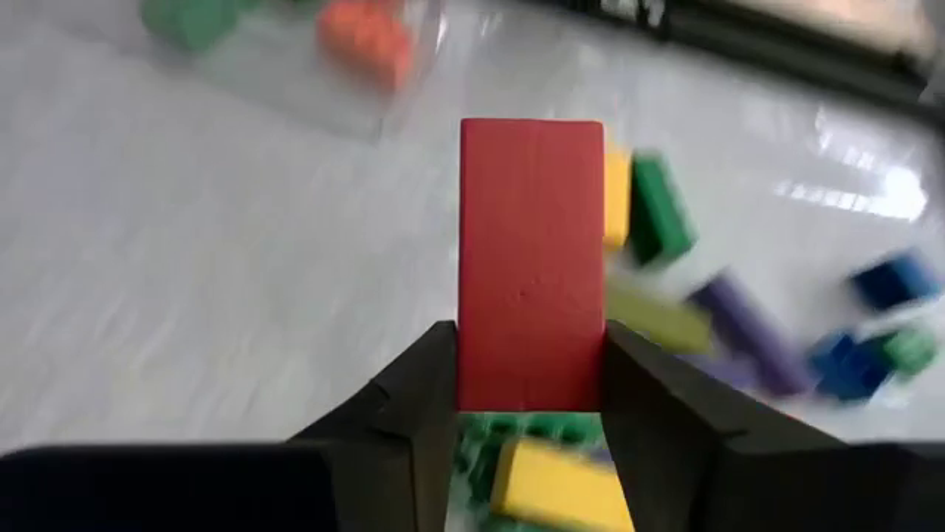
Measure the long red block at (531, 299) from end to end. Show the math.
Physical size ≈ 5.9 cm
Edges: (531, 118), (531, 411)
Size in pixels = 411 - 118 = 293 px
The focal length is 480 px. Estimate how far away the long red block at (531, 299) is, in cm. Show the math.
Depth = focal length × physical size / size in pixels = 480 × 5.9 / 293 = 9.7 cm
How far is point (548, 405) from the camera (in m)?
0.094
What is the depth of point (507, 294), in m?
0.096
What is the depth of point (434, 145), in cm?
29.9
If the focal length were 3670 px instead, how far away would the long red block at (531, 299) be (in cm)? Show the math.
Depth = focal length × physical size / size in pixels = 3670 × 5.9 / 293 = 73.9 cm
